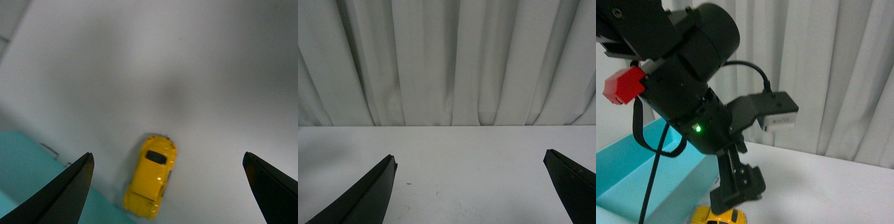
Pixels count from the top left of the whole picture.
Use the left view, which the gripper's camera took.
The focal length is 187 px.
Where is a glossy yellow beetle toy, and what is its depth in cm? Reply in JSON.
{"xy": [152, 182], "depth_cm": 20.7}
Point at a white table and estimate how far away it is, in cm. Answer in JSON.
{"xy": [196, 70], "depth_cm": 24.1}
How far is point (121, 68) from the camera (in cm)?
26.5
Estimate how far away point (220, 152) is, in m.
0.23
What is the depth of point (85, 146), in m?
0.28
